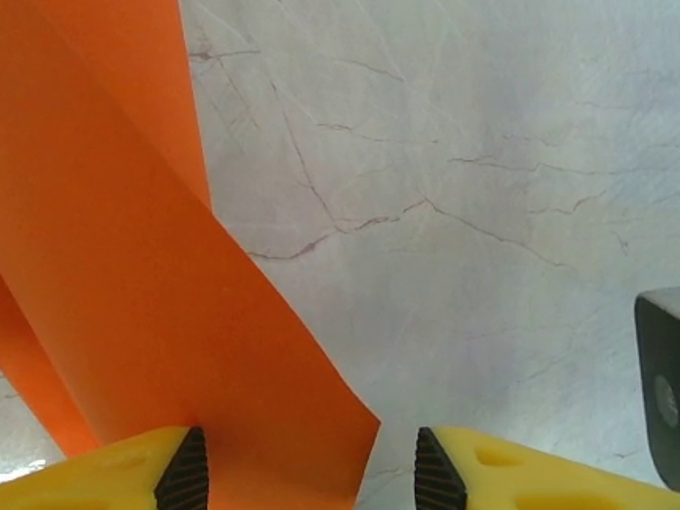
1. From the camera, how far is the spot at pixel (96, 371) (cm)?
9.9 centimeters
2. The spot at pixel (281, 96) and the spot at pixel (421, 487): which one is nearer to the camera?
the spot at pixel (421, 487)
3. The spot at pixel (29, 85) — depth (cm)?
8.5 centimeters
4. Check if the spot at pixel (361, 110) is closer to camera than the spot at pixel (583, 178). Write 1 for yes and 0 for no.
1
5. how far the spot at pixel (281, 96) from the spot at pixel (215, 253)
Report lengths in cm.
6.2 centimeters
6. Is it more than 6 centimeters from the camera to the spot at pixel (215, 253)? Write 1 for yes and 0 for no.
1
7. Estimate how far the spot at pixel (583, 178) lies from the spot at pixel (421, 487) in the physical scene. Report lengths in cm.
18.9 centimeters
